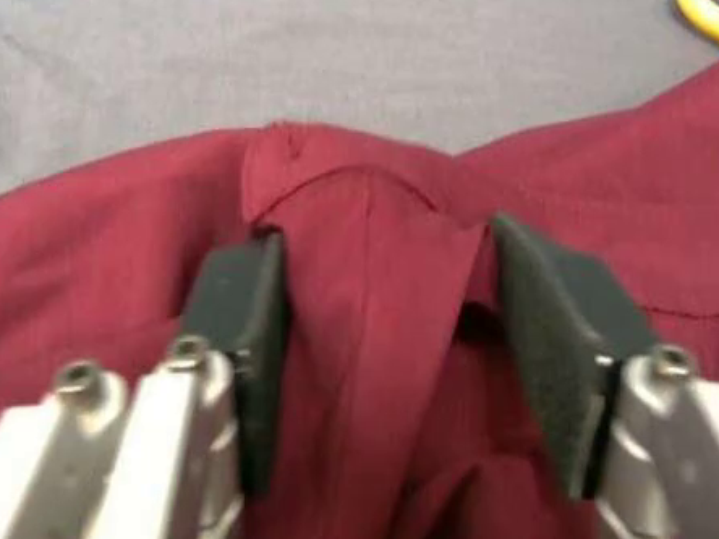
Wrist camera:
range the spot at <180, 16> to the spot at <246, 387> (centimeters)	23
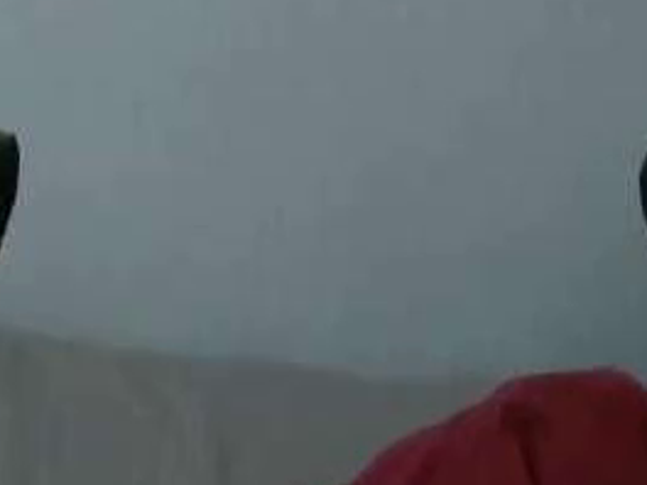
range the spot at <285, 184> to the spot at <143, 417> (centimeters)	21
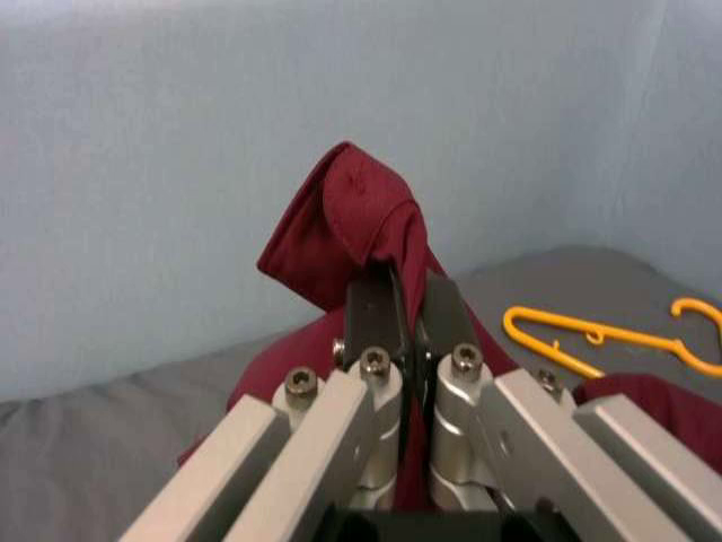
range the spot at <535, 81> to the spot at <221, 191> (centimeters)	46
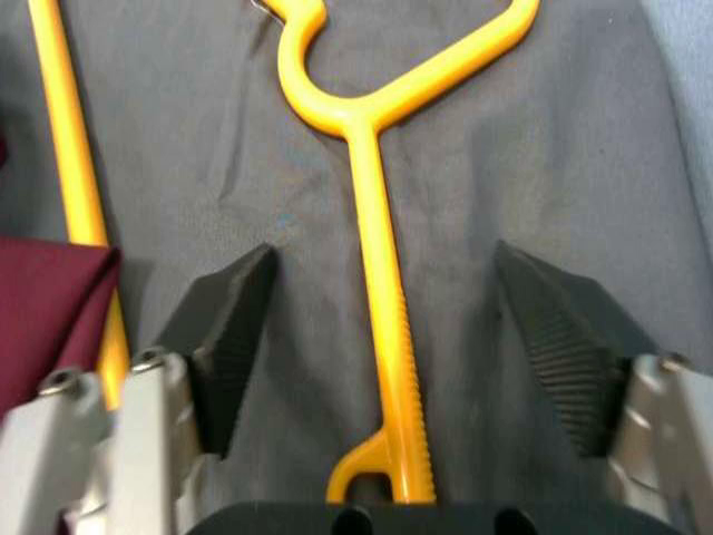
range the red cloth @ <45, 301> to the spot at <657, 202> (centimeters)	21
